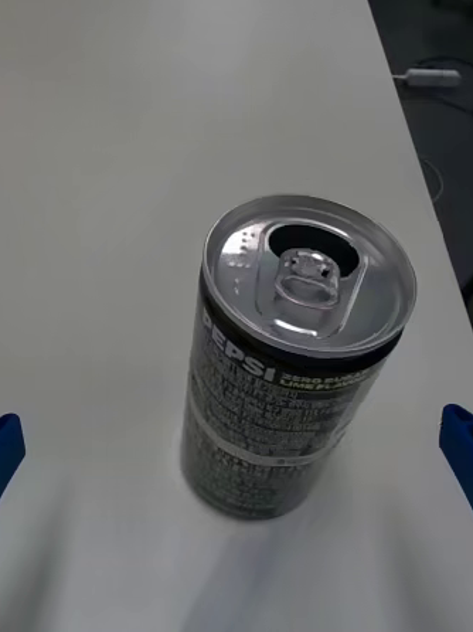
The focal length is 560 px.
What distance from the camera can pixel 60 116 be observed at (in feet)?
1.104

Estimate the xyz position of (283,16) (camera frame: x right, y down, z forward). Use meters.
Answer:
(0.041, -0.261, 0.463)

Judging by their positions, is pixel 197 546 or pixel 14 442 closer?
pixel 14 442

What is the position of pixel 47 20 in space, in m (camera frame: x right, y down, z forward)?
(-0.147, -0.229, 0.412)

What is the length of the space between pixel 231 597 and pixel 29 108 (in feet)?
0.975

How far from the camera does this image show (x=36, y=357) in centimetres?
23.1

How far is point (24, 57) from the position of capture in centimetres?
37.5

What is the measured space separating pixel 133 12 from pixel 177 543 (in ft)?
1.353

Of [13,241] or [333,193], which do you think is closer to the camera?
[13,241]

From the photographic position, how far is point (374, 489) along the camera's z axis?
212mm

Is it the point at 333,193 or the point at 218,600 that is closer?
the point at 218,600

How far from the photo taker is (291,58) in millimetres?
416

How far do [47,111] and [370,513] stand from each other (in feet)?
0.955

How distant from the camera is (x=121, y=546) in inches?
7.50

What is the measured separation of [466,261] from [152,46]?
1.376 metres

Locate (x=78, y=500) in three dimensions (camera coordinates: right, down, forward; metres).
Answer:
(-0.055, 0.063, 0.198)

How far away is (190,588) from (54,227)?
17.8 cm

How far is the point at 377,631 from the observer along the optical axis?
0.602 feet

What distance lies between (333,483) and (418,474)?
1.34 inches

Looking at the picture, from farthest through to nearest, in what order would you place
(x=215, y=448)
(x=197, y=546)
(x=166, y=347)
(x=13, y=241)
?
(x=13, y=241) → (x=166, y=347) → (x=197, y=546) → (x=215, y=448)

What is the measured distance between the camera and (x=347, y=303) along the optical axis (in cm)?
13.3

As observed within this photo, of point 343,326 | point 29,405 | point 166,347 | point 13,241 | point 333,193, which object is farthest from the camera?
point 333,193

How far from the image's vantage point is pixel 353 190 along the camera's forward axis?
0.322 m
